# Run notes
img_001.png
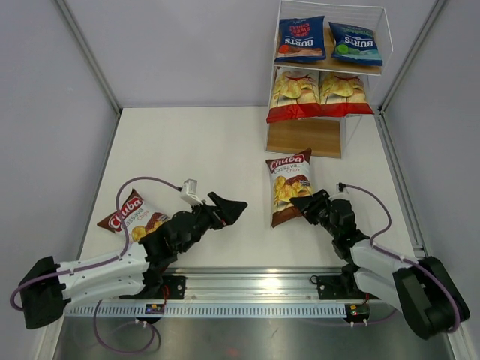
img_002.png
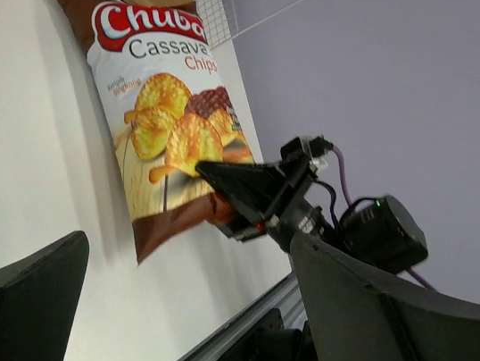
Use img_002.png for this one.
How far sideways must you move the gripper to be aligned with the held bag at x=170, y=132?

0.023 meters left

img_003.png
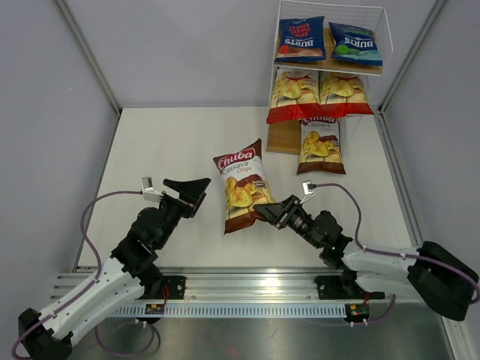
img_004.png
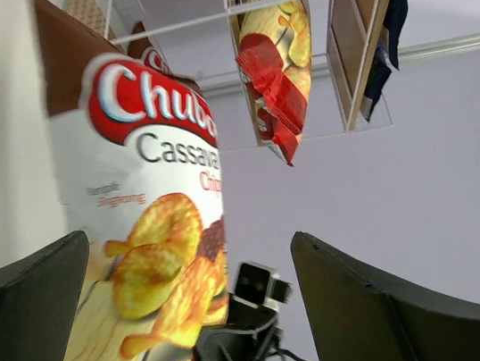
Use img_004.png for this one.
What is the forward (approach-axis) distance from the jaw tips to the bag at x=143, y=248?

0.026 meters

